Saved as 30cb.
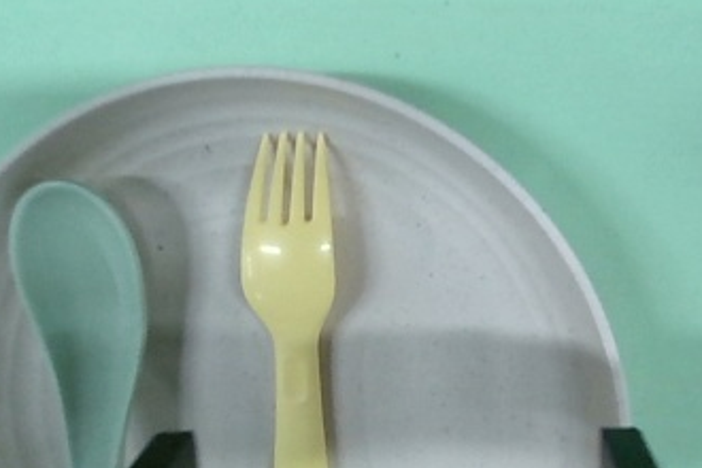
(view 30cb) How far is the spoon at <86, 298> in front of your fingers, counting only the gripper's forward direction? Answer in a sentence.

It's 7.7 cm.

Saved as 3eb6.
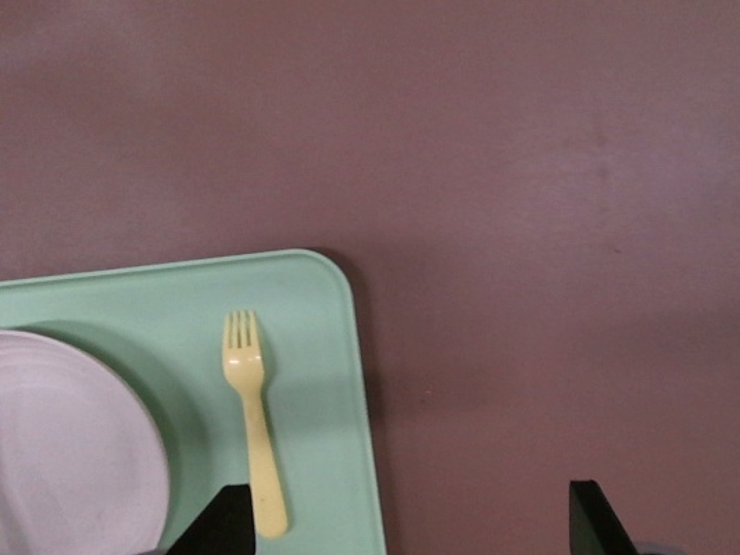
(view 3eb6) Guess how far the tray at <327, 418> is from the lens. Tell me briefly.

About 36.4 cm from the camera.

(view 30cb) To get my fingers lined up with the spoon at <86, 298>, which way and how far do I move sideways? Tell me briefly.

Approximately 9.5 cm to the left.

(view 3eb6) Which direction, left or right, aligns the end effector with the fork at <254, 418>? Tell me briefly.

Going by the photo, left.

